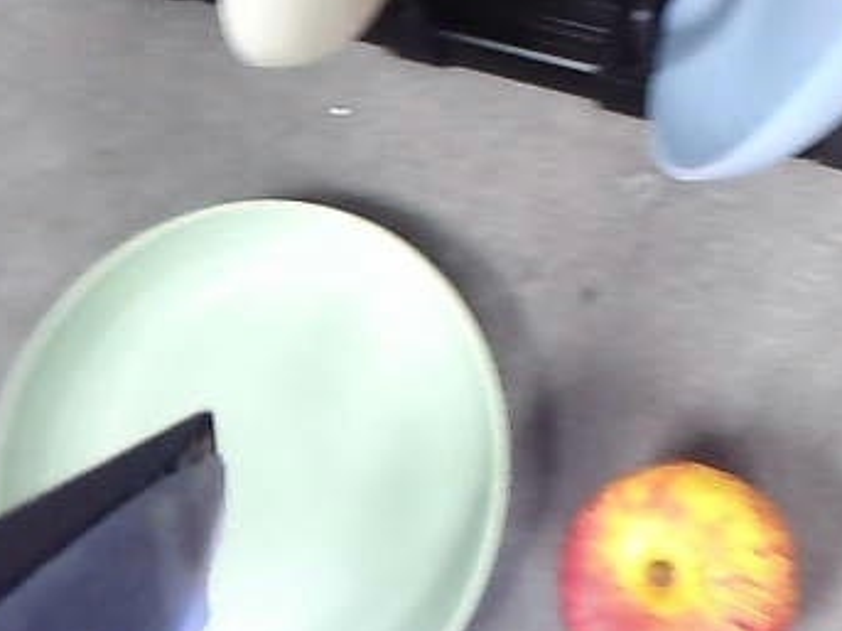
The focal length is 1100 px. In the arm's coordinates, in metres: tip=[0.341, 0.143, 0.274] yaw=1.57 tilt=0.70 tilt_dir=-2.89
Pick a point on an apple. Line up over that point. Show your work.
Apple: pixel (678, 583)
Spot straight below the gripper: (708, 519)
Offset right in the picture ≈ -0.009 m
Offset up in the picture ≈ -0.017 m
Picture right, in the arm's axes = (cos(yaw), sin(yaw)) = (cos(1.57), sin(1.57)) = (0.001, 1.000)
Picture up, in the arm's axes = (-sin(yaw), cos(yaw)) = (-1.000, 0.001)
Move = offset right · picture right + offset up · picture up = -0.009 · (0.001, 1.000) + (-0.017) · (-1.000, 0.001) = (0.017, -0.009) m
Goal = tip + move = (0.341, 0.143) + (0.017, -0.009) = (0.358, 0.134) m
Length of the move = √(0.017² + (-0.009)²) = 0.019 m
Lined up before moving (within 0.02 m)? 0.019 < 0.02, so yes
